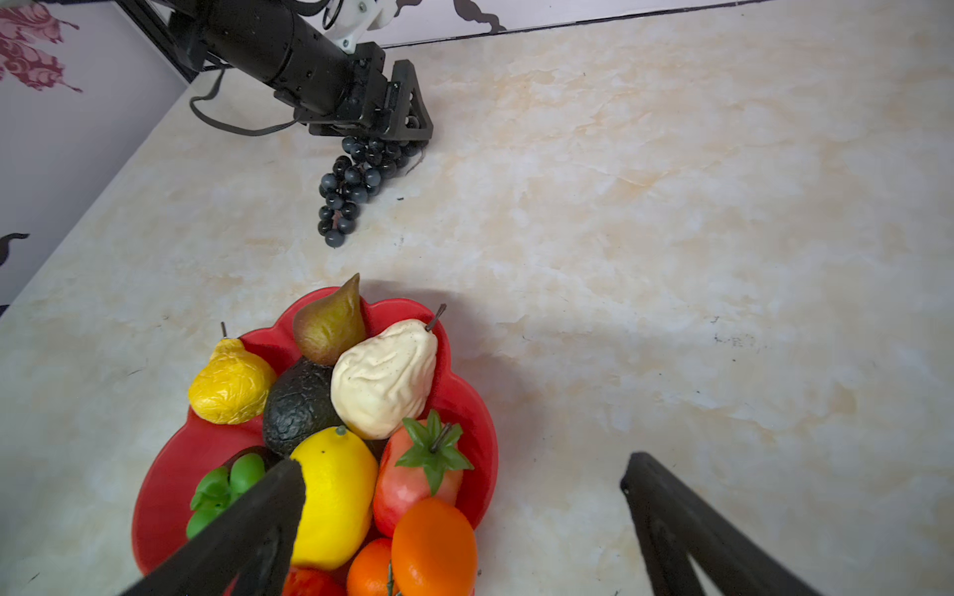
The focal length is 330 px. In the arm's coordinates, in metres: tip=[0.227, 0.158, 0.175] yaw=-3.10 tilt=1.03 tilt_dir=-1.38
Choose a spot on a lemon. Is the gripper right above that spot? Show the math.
Lemon: at (339, 464)
Spot straight below the gripper: (522, 495)
Offset right in the picture ≈ -0.101 m
Offset up in the picture ≈ 0.013 m
Picture right, in the arm's axes = (cos(yaw), sin(yaw)) = (cos(-3.10), sin(-3.10)) = (-0.999, -0.042)
Picture up, in the arm's axes = (-sin(yaw), cos(yaw)) = (0.042, -0.999)
Move = offset right × picture right + offset up × picture up = -0.101 × (-0.999, -0.042) + 0.013 × (0.042, -0.999) = (0.101, -0.009) m
New position = tip + move = (0.227, 0.158) + (0.101, -0.009) = (0.328, 0.149) m
Distance to move = √(0.101² + (-0.009)²) = 0.101 m
Lined up (within 0.02 m)? 0.101 ≥ 0.02, so no
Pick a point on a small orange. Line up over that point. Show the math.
Small orange: at (435, 541)
Spot straight below the gripper: (522, 495)
Offset right in the picture ≈ -0.035 m
Offset up in the picture ≈ -0.020 m
Picture right, in the arm's axes = (cos(yaw), sin(yaw)) = (cos(-3.10), sin(-3.10)) = (-0.999, -0.042)
Picture up, in the arm's axes = (-sin(yaw), cos(yaw)) = (0.042, -0.999)
Move = offset right × picture right + offset up × picture up = -0.035 × (-0.999, -0.042) + (-0.020) × (0.042, -0.999) = (0.034, 0.021) m
New position = tip + move = (0.227, 0.158) + (0.034, 0.021) = (0.261, 0.179) m
Distance to move = √(0.034² + 0.021²) = 0.040 m
Lined up to begin with (within 0.02 m)? 0.040 ≥ 0.02, so no
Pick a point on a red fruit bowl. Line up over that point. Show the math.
Red fruit bowl: at (203, 443)
Spot straight below the gripper: (522, 495)
Offset right in the picture ≈ -0.242 m
Offset up in the picture ≈ 0.032 m
Picture right, in the arm's axes = (cos(yaw), sin(yaw)) = (cos(-3.10), sin(-3.10)) = (-0.999, -0.042)
Picture up, in the arm's axes = (-sin(yaw), cos(yaw)) = (0.042, -0.999)
Move = offset right × picture right + offset up × picture up = -0.242 × (-0.999, -0.042) + 0.032 × (0.042, -0.999) = (0.243, -0.022) m
New position = tip + move = (0.227, 0.158) + (0.243, -0.022) = (0.470, 0.136) m
Distance to move = √(0.243² + (-0.022)²) = 0.244 m
Lined up to begin with (within 0.02 m)? 0.244 ≥ 0.02, so no
